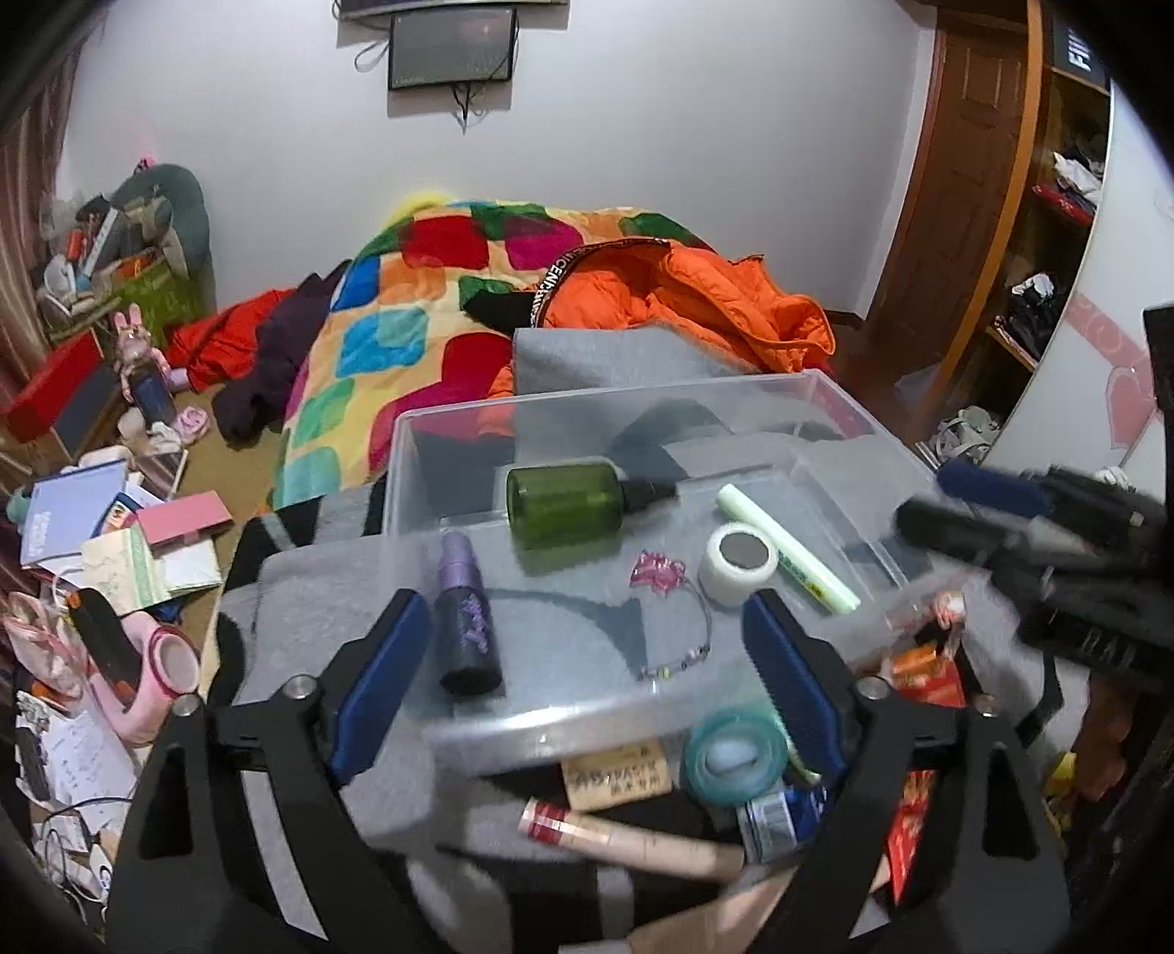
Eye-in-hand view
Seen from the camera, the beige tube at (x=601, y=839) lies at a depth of 4.7 in.
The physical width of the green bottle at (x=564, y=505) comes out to 1.7 in.
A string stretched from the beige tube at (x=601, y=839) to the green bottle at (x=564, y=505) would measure 6.1 in.
